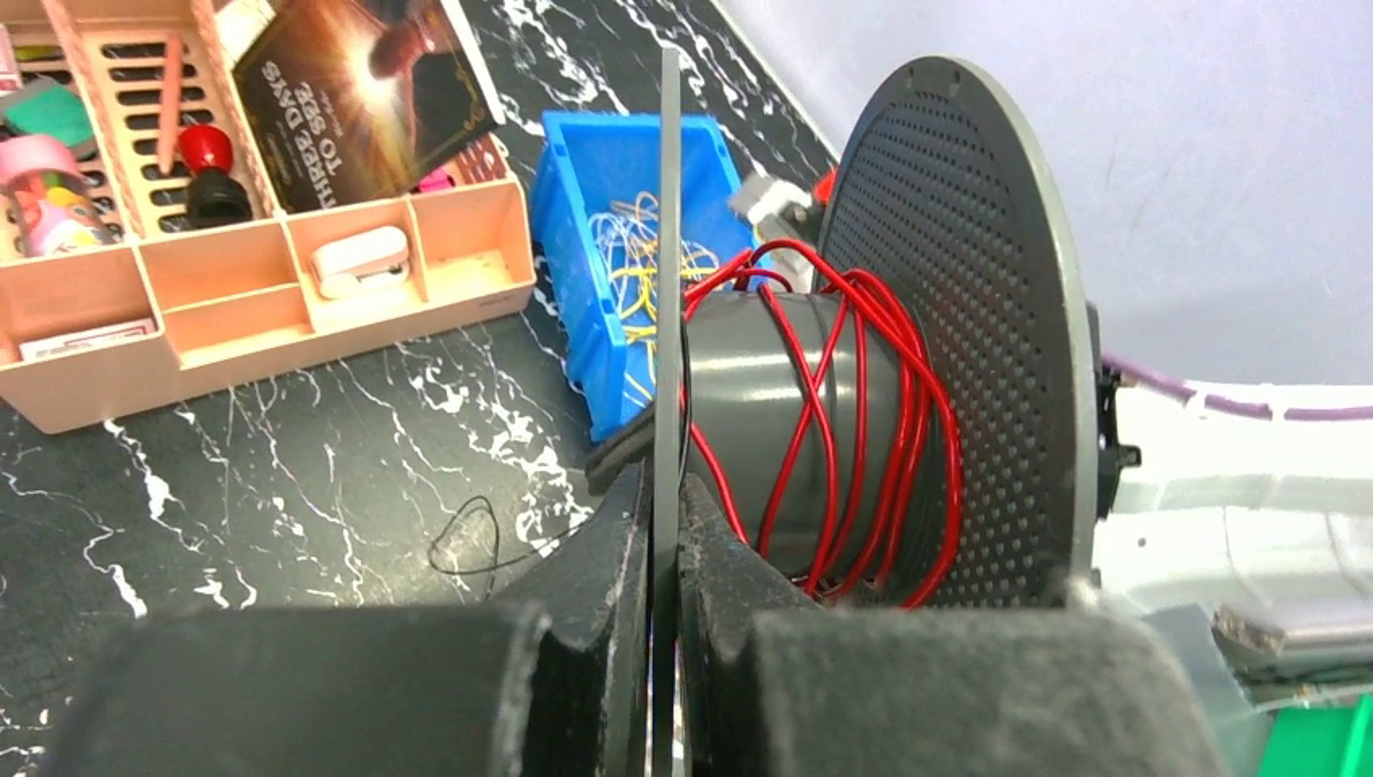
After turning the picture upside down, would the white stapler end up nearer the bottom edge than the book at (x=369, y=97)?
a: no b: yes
a
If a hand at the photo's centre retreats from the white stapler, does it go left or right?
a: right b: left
a
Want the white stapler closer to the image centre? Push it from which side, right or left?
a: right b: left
b
